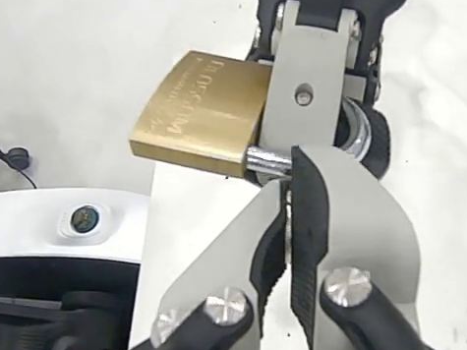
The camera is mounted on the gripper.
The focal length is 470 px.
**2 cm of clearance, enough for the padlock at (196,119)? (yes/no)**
no

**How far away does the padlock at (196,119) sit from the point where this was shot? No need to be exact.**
It's about 6 in away.

